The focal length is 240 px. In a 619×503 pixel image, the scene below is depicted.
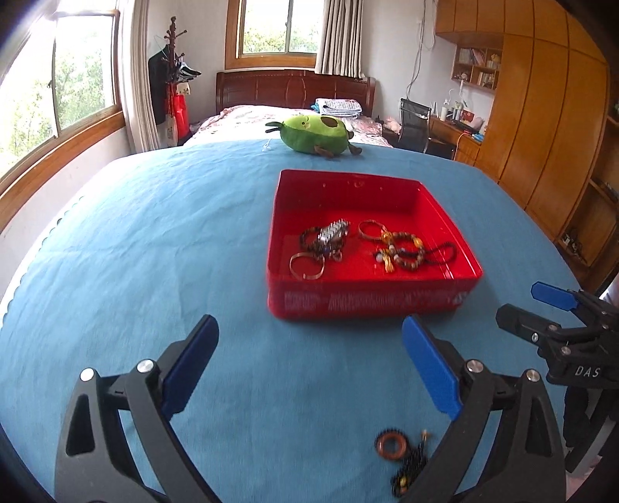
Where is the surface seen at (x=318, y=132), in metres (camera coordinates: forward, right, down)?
(0.541, 0.020, -0.308)

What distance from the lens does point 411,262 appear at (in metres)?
0.33

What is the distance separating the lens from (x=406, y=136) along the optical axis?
218.5 centimetres

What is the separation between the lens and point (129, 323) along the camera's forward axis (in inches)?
8.54

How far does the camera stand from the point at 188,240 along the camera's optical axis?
32.6 cm

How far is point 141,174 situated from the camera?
19.56 inches

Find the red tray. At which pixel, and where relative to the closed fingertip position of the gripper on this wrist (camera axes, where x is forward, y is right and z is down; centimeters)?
(371,300), offset (10.3, 6.2, 1.1)

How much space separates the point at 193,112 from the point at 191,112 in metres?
0.03

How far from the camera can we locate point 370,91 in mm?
2227

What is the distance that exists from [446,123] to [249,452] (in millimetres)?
2998

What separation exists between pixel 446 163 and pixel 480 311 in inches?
24.87

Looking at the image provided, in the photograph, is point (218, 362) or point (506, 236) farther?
point (506, 236)

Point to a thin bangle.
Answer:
[306, 266]

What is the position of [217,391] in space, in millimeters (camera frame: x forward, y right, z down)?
(186, -88, 129)

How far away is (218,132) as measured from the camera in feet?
5.58

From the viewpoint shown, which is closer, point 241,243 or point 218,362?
point 218,362

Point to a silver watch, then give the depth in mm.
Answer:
[333, 234], 327 mm

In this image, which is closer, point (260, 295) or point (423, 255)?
point (260, 295)

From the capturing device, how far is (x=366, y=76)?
2160 millimetres

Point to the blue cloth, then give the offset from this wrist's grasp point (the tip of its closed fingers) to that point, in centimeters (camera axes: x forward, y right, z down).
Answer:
(155, 240), offset (19.2, -24.8, -5.8)

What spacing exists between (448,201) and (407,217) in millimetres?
173
